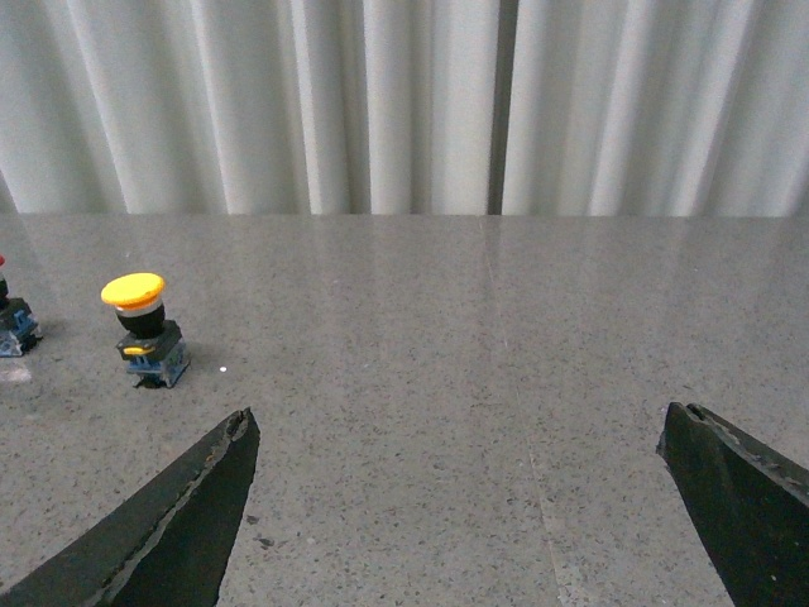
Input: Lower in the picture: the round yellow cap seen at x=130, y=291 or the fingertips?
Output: the fingertips
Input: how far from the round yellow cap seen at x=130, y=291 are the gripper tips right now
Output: 299mm
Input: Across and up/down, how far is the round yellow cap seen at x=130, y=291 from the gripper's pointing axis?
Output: left 189mm and down 85mm
